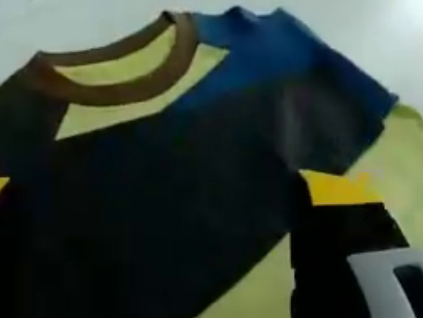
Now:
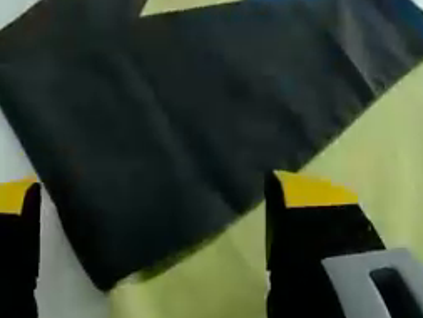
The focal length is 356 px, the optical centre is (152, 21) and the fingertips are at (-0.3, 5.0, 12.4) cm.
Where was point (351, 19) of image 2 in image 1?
[294, 110]
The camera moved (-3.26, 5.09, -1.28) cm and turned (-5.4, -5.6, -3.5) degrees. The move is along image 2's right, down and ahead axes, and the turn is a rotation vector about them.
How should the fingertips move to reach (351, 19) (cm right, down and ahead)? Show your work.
Same point in image 1: (294, 110)
Lens distortion: too large to triangulate
Depth ≈ 24.3 cm
Right of the camera ≈ 15.4 cm
Down from the camera ≈ -0.2 cm
From the fingertips = (right, down, depth) - fingertips = (15.4, -0.2, 24.3) - (-0.3, 5.0, 12.4) = (15.7, -5.2, 11.9) cm
Between the fingers? no
